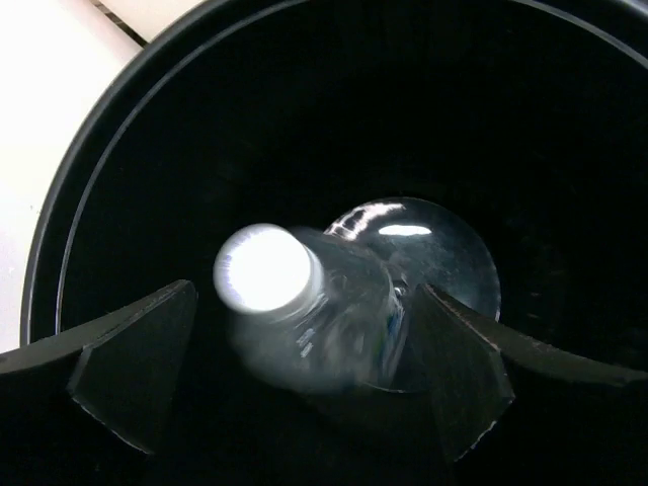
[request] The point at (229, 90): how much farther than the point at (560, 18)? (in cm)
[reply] 3.5 centimeters
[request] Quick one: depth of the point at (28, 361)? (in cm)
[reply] 7.5 centimeters
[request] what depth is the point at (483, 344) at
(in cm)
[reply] 8.6 centimeters
